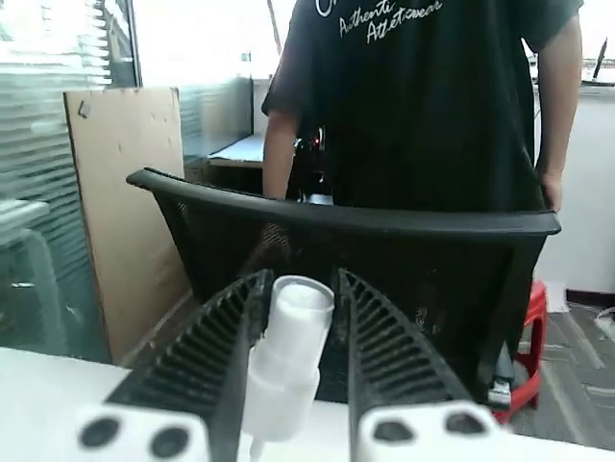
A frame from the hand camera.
1. Does the surface at <572, 332> or the surface at <124, 253> sit farther from the camera?
surface at <572, 332>
2. Tell me if the surface at <578, 310> is farther away than the surface at <94, 99>.
Yep.
3. Work out whether the surface at <563, 240> or the surface at <184, 32> is the more distant one.
surface at <563, 240>
4. The surface at <147, 77>: less than 88 cm from camera?
Nope.
5. Between the surface at <124, 253> and the surface at <578, 310>, how far is it in centimeters? Digits only.
212
6. What's the length of the vector from the surface at <147, 77> to the surface at <184, 32> in centimeters? Digits only.
29
